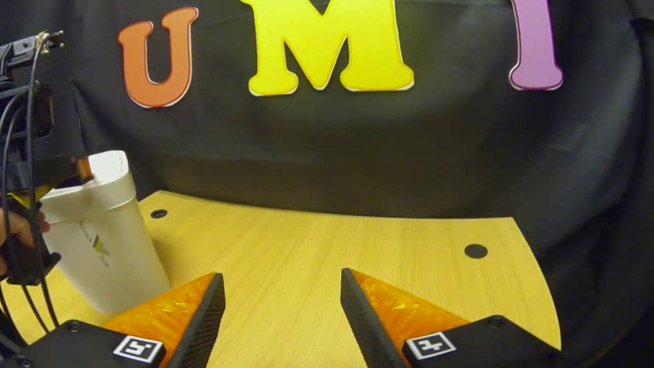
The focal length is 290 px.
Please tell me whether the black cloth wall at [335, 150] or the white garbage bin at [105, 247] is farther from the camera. The black cloth wall is deeper.
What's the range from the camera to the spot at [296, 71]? I'd estimate 0.547 metres.
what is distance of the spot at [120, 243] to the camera The spot at [120, 243] sits about 0.330 metres away.
